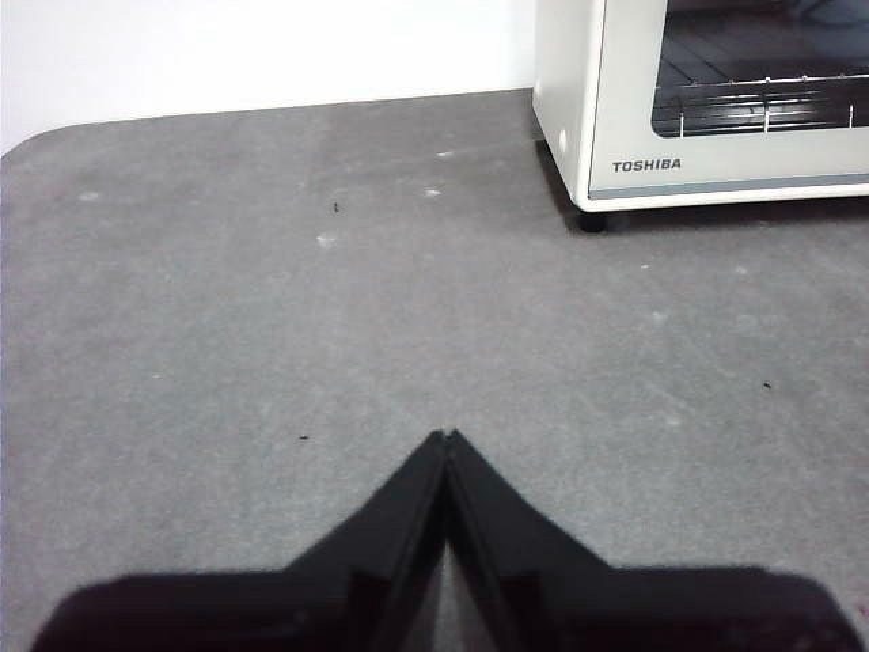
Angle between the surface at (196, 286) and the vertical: 90°
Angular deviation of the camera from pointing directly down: 53°
